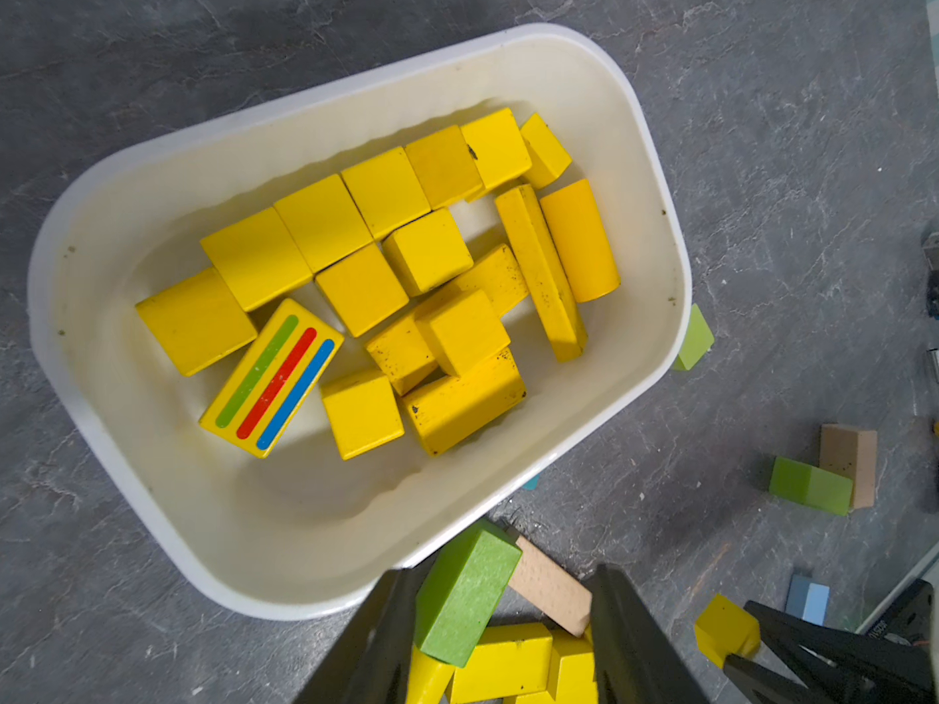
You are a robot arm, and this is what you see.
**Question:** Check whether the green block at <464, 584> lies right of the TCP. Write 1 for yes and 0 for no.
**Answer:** 0

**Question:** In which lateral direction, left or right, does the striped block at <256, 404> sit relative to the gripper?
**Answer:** The striped block at <256, 404> is positioned to the gripper's left.

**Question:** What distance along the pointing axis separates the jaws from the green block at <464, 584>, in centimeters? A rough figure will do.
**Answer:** Measured along the approach axis, the fingertips are short of the green block at <464, 584> by 8 cm.

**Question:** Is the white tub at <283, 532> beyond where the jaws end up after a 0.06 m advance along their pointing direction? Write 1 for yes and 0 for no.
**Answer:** 1

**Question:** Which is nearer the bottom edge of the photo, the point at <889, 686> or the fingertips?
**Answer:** The point at <889, 686> is nearer the bottom of the photo than the fingertips.

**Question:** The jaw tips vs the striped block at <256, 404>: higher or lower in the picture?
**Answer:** In the picture, the jaw tips appear lower than the striped block at <256, 404>.

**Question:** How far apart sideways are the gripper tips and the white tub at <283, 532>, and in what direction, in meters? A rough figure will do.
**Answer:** The left/right gap between the gripper fingers and the white tub at <283, 532> measures 0.09 m left.

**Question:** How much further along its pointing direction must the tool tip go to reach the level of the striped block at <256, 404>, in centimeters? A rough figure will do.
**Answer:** Only counting the approach direction, the striped block at <256, 404> is forward of the fingertip plane by 9 cm.

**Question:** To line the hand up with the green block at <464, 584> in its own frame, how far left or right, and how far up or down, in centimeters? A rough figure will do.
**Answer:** Aligning the claw with the green block at <464, 584> in gripper coordinates takes 2 cm left and 11 cm down.

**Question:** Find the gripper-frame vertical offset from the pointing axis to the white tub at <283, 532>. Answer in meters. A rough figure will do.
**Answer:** The TCP, moving up or down in the gripper's frame to center on the white tub at <283, 532>, needs to go 0.07 m down.

